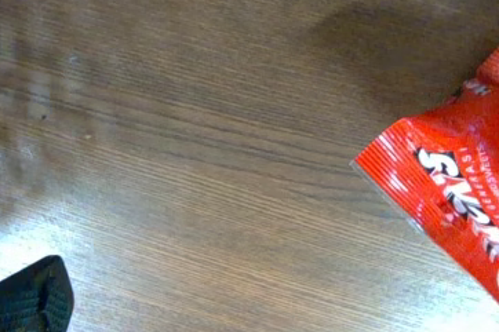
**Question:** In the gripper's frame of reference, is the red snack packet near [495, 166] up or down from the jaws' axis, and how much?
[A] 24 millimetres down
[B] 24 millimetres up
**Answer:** A

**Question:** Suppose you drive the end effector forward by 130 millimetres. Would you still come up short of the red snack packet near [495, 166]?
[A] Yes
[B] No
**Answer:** B

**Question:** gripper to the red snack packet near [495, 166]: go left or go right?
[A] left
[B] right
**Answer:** B

